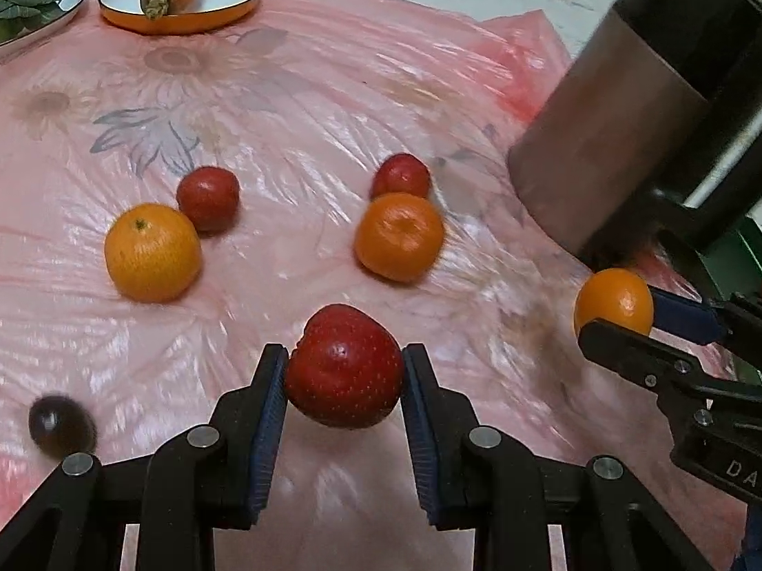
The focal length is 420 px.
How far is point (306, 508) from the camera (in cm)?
13.7
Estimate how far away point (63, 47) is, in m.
0.27
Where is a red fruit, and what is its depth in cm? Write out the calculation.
Location: (344, 376)
Endpoints: (321, 424), (373, 319)
Apparent size = sqrt((373 - 321)^2 + (424 - 319)^2) = 117 px
Actual size ≈ 3.0 cm
Depth = focal length * actual size / apparent size = 420 * 3.0 / 117 = 10.8 cm
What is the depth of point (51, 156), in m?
0.20
